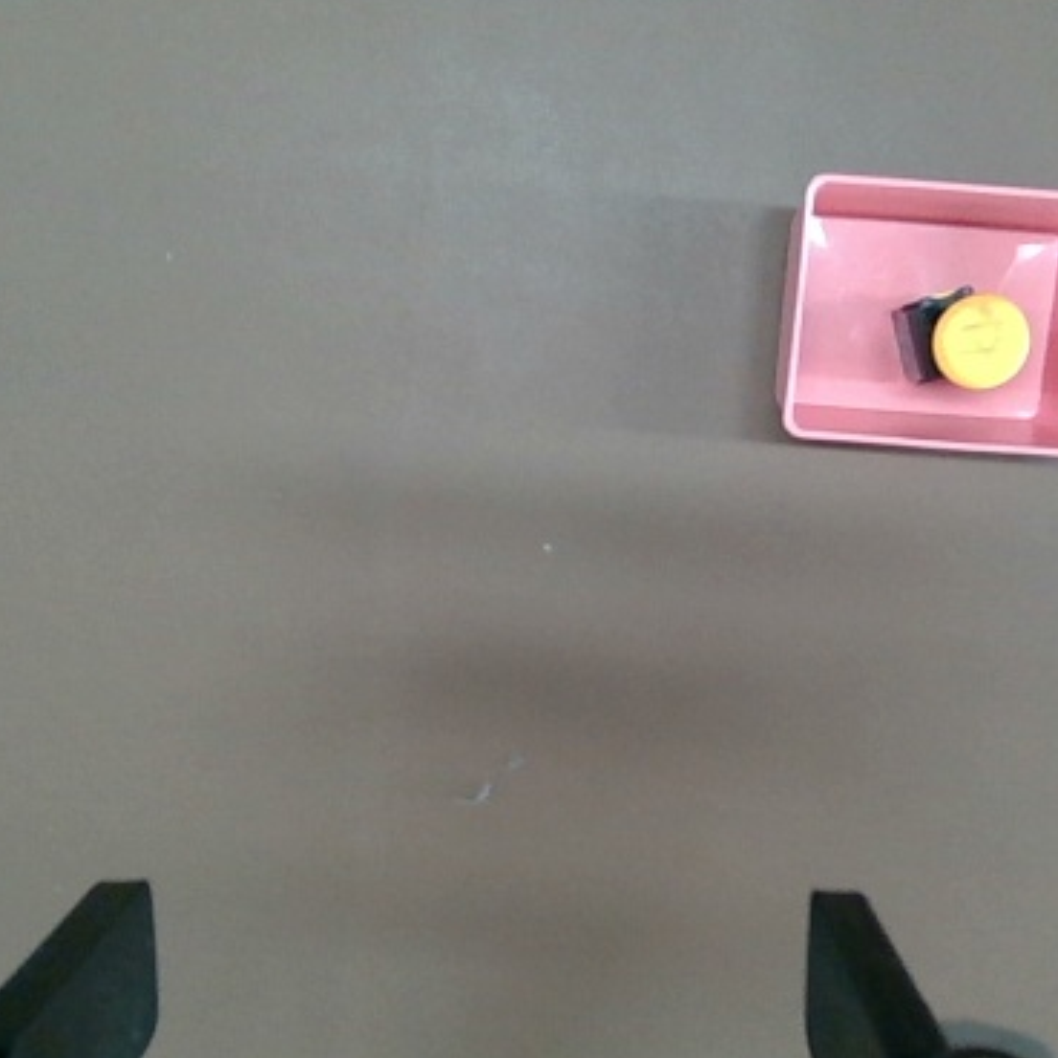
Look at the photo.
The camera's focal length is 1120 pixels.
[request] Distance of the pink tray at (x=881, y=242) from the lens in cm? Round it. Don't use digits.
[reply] Fifty-two centimetres.
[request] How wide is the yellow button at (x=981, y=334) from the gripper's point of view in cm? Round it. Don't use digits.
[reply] Four centimetres.
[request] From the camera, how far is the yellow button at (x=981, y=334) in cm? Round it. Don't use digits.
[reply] Forty-five centimetres.
